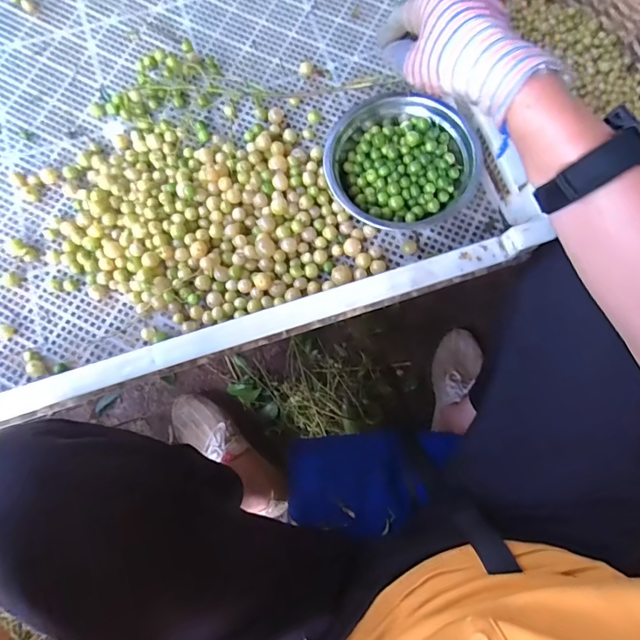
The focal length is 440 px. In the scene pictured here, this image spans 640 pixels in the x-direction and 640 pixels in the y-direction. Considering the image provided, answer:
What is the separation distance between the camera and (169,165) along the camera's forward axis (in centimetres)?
48.0

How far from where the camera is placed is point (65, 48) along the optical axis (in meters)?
0.517

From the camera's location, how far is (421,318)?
2.591 ft

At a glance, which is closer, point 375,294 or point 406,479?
point 375,294

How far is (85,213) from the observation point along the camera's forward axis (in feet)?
1.523

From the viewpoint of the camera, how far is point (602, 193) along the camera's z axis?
0.283m

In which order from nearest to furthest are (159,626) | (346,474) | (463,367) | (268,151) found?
(159,626) → (268,151) → (346,474) → (463,367)

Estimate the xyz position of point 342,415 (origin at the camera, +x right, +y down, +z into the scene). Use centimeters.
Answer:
(3.6, 15.4, 71.8)

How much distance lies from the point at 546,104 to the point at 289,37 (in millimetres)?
355

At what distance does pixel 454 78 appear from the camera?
0.317m

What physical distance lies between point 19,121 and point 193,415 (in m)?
0.446

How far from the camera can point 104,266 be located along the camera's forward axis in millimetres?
448

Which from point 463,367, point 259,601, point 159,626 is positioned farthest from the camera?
point 463,367

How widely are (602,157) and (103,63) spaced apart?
0.529 meters

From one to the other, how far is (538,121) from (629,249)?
0.329 ft

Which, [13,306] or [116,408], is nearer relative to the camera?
[13,306]

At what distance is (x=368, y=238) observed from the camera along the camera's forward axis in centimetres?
46.4

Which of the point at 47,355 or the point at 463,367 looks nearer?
the point at 47,355

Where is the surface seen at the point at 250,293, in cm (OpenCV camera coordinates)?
(-7.0, -2.6, 44.3)

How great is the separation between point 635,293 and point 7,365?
529 millimetres

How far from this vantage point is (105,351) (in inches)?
17.14

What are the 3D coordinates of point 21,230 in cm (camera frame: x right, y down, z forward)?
(-31.6, -9.5, 46.9)

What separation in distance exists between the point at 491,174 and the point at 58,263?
1.502 ft
